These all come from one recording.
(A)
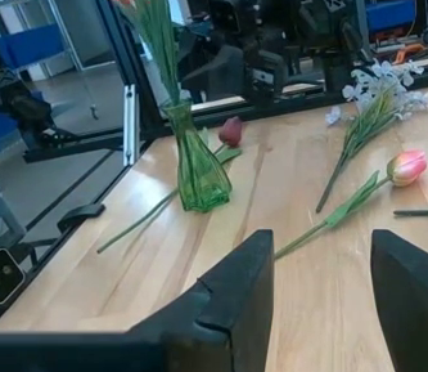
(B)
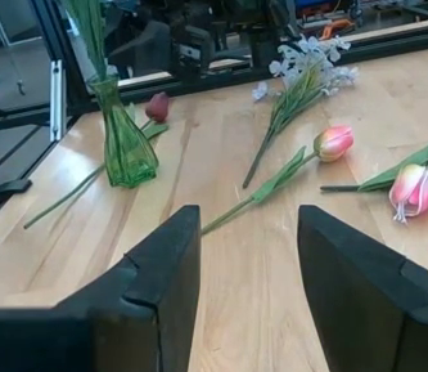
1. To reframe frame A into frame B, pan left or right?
Right.
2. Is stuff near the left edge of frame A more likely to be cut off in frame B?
Yes.
